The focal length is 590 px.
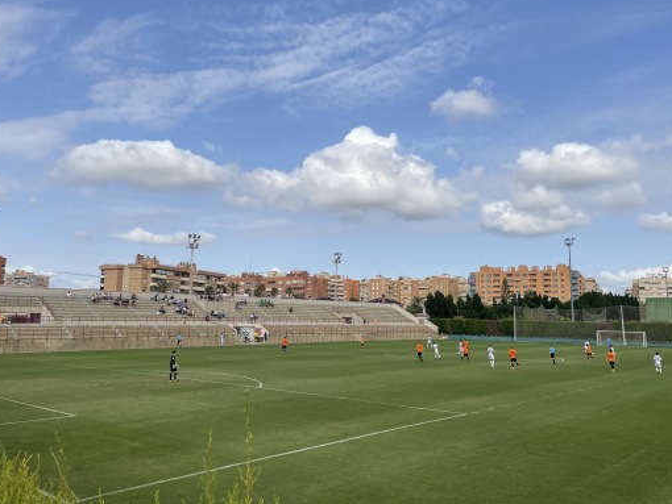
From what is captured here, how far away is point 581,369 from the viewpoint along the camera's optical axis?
3939 centimetres

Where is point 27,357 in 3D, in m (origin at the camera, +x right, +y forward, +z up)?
(-24.85, 47.18, -8.49)

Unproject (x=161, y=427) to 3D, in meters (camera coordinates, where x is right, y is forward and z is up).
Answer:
(-5.37, 18.07, -5.39)

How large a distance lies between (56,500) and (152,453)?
771cm

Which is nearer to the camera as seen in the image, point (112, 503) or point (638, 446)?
point (112, 503)

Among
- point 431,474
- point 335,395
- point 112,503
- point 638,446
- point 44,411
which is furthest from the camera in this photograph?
point 335,395

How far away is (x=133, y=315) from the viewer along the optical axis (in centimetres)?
7455

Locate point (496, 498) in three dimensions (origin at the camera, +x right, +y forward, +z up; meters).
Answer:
(3.06, 11.28, -4.71)

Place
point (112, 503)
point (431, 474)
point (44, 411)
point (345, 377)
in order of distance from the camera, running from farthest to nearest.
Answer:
1. point (345, 377)
2. point (44, 411)
3. point (431, 474)
4. point (112, 503)

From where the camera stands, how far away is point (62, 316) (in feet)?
227

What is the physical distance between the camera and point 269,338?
3001 inches

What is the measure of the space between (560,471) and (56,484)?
1086cm

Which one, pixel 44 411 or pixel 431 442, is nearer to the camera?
pixel 431 442

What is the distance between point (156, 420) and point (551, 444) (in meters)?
12.1

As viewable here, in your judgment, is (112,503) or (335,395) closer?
(112,503)

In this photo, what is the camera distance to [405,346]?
69.2m

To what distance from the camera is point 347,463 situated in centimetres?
1377

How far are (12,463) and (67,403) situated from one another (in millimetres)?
15401

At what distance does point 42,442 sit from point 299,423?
7421mm

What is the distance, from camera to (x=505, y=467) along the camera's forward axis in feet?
44.2

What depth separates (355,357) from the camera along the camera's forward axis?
49.7m

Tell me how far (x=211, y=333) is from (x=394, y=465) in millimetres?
62240

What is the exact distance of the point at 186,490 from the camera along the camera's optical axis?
1169 cm
